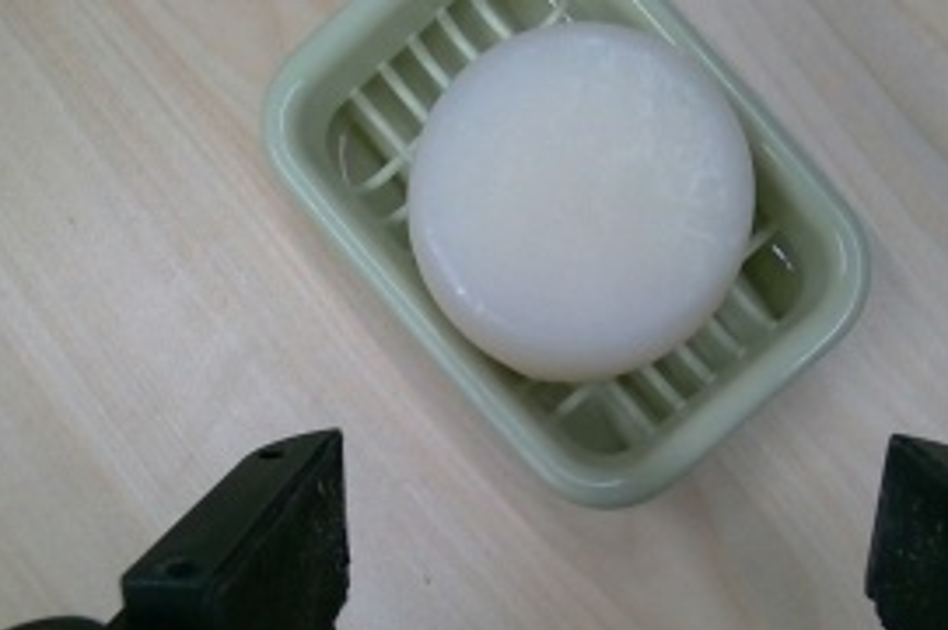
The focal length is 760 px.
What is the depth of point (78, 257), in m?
0.198
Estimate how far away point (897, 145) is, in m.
0.181
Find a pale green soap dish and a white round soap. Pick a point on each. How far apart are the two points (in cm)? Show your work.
Pale green soap dish: at (610, 435), depth ≈ 17.3 cm
White round soap: at (582, 190), depth ≈ 13.6 cm
Difference across the image ≈ 4.5 cm
Depth difference = 17.3 − 13.6 = 3.7 cm
Total distance = √(difference across the image² + depth difference²) = √(4.5² + 3.7²) = 5.8 cm
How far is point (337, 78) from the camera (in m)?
0.164
